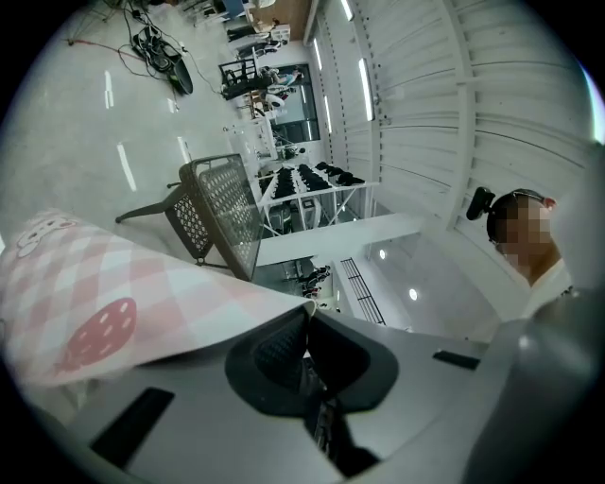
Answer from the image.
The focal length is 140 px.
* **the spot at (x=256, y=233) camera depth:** 1.02 m.
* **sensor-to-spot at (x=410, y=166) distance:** 1.92 m.
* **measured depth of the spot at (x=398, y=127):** 1.83 m.
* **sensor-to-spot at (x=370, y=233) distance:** 1.63 m.
